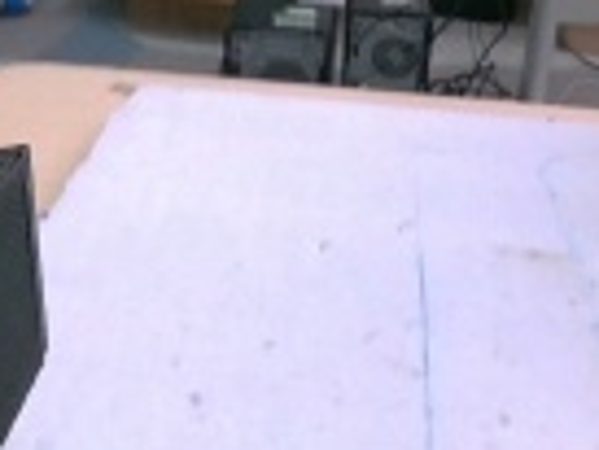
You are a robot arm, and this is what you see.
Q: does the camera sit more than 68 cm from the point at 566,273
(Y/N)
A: N.
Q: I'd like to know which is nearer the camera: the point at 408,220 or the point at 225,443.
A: The point at 225,443.
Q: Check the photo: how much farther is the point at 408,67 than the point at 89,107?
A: 126.2 cm.
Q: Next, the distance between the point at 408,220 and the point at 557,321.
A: 7.4 cm.
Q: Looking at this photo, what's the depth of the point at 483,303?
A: 30.1 cm.
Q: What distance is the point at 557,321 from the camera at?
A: 29.3 cm.
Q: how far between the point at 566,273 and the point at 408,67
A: 143.3 cm.
